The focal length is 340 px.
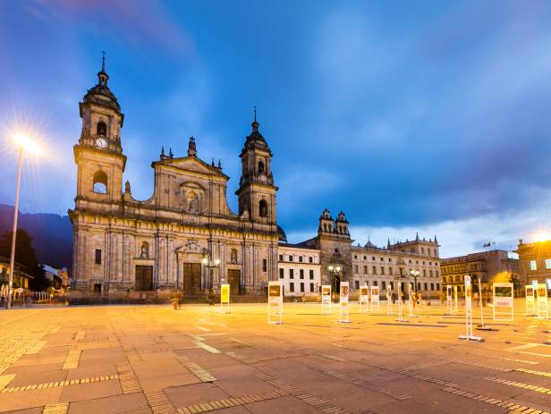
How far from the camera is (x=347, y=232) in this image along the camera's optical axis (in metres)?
72.8

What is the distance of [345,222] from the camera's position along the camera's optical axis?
7294 centimetres

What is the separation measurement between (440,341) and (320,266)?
56.5m

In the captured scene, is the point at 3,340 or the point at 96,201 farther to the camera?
the point at 96,201

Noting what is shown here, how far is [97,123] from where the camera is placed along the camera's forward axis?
4594 cm

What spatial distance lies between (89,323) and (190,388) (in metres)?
13.6

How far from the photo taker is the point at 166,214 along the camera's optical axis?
160 feet

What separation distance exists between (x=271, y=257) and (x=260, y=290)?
5811 mm

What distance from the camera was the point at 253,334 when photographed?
1275 centimetres

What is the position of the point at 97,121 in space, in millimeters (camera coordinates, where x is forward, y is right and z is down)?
(45875, -23806, -11456)

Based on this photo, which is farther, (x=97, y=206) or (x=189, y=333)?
(x=97, y=206)

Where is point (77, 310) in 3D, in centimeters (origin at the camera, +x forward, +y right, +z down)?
(2689, -1549, 811)

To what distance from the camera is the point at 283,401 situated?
511 centimetres

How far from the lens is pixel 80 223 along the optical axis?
4138 centimetres

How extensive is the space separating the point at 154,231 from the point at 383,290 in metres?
53.1

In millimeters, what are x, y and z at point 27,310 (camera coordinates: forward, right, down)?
(26312, -18993, 7939)

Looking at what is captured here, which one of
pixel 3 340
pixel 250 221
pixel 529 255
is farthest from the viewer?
pixel 529 255

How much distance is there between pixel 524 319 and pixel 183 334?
19.8 metres

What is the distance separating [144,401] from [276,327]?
1058 cm

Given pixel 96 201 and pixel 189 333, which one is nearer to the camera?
pixel 189 333

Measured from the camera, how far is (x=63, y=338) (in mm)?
11617

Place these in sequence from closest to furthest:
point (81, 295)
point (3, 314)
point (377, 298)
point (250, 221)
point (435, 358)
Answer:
point (435, 358) < point (3, 314) < point (377, 298) < point (81, 295) < point (250, 221)

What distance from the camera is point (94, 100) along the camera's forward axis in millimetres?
45906
